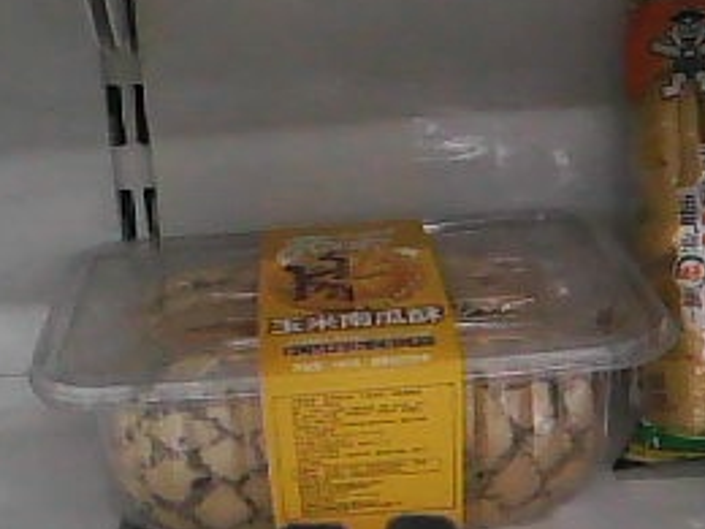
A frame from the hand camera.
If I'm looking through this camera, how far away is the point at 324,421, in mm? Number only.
483
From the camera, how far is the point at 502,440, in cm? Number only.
50.2
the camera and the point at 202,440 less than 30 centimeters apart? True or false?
false
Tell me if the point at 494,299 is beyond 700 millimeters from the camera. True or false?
false
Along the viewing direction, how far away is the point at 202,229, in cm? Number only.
62.1
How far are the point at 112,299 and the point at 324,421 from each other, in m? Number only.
0.120
